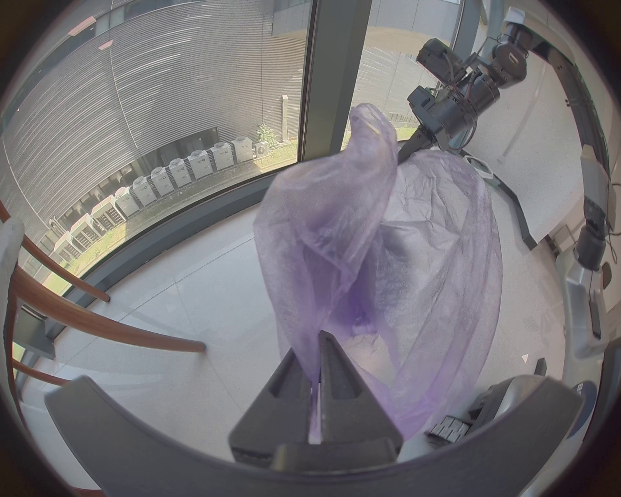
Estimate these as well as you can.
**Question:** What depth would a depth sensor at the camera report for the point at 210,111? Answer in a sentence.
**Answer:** From where the picture was taken, the point at 210,111 is about 365 millimeters away.

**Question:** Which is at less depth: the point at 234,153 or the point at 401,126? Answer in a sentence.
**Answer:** The point at 234,153 and the point at 401,126 differ in depth, and the closer of them is the point at 234,153.

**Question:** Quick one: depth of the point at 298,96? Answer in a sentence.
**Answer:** The picture puts the point at 298,96 at a depth of 477 millimeters.

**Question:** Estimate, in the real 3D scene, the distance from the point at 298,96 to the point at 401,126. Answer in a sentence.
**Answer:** Measured point to point, the point at 298,96 and the point at 401,126 are 977 millimeters apart.

